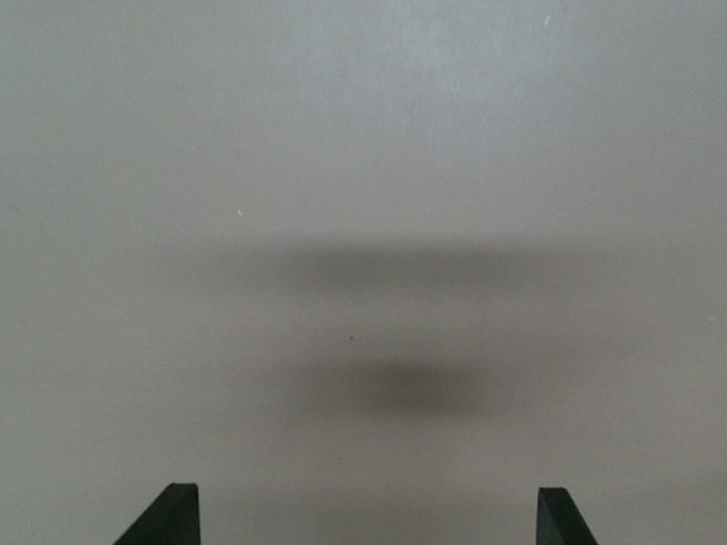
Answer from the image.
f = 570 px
Pixel (2, 111) — depth? Reply in plain English. About 364 mm from the camera.
What depth does the camera see pixel (384, 291) at? Reply in plain English. About 366 mm.
230 mm: is pixel (130, 389) farther than that from the camera? (Y/N) Y.
Estimate the true distance between pixel (130, 389) and pixel (229, 437). Reply in plain English. I get 75 mm.
Find which of pixel (687, 52) and pixel (229, 437) lies farther from the camera. Reply in plain English. It would be pixel (229, 437).
Say the depth of pixel (170, 355). Reply in plain English. That's 391 mm.
Find the depth of pixel (107, 256). Reply in plain English. It's about 379 mm away.
Distance from pixel (170, 355) to pixel (2, 111)? Reply in plain English. ~180 mm
